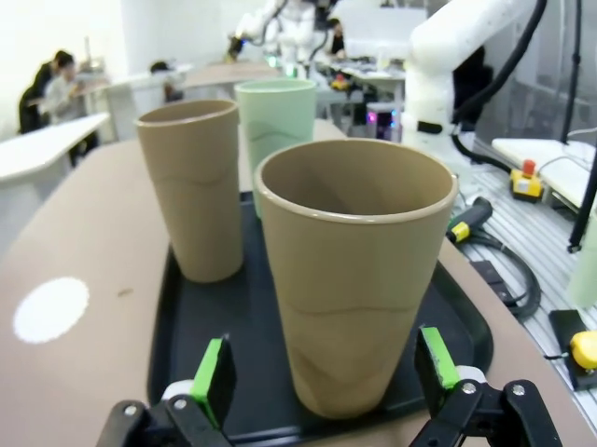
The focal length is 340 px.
The front-to-back separation from point (x=270, y=276) back to point (x=522, y=222) is 33.5 cm.
Point (x=509, y=392) lies at a distance from point (x=321, y=133) of about 67.6 cm.
Point (x=509, y=392) is at a depth of 8.2 cm.
The additional distance from the camera to point (x=321, y=133), beyond point (x=201, y=249), is 41.4 cm.
Comparing point (x=514, y=81) and point (x=227, y=399), the smaller distance from the camera belongs to point (x=227, y=399).
